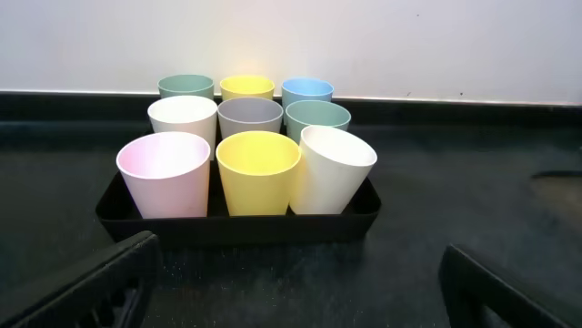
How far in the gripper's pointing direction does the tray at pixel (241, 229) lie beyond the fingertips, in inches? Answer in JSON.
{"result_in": 5.4}
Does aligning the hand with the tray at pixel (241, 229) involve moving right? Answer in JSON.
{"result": false}
